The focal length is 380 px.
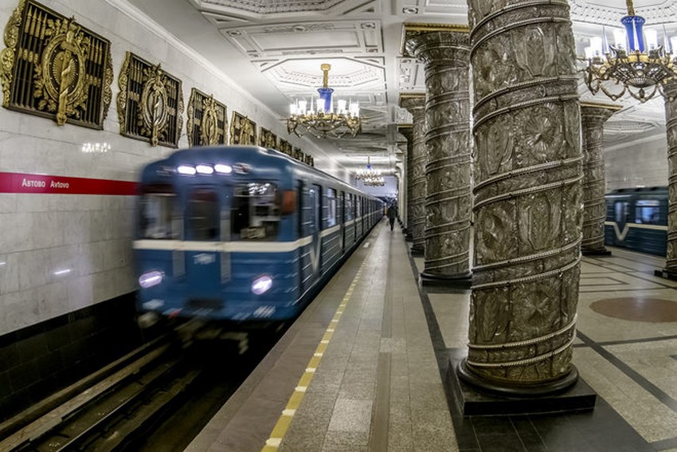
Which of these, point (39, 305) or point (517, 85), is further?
point (39, 305)

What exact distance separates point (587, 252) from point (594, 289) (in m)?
6.58

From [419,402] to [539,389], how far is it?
3.09 ft

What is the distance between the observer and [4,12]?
474 cm

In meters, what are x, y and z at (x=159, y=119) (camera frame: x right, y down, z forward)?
(-3.71, -2.21, 7.90)

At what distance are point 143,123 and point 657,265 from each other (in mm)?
14015

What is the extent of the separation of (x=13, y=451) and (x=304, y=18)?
25.1ft

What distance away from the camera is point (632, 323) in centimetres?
548

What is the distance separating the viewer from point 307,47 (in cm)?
898

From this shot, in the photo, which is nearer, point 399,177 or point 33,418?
point 33,418

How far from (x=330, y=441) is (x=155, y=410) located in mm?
2384

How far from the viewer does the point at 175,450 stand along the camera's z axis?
12.0ft

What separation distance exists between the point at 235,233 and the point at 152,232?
1188 mm

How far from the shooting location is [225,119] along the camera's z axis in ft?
36.4

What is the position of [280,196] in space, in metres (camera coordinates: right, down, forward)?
(-0.74, -0.38, 4.87)

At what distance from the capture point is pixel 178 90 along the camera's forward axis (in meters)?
8.60

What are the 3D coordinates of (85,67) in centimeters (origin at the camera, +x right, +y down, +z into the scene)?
(-397, -249, 598)

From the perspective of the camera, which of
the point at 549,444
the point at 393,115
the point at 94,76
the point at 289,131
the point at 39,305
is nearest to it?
the point at 549,444

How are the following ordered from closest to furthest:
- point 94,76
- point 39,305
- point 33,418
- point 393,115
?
point 33,418 < point 39,305 < point 94,76 < point 393,115

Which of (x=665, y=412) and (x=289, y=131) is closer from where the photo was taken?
(x=665, y=412)

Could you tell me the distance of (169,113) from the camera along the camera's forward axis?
8.27 meters

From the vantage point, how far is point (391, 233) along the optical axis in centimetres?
2453

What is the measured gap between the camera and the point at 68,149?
5758 millimetres
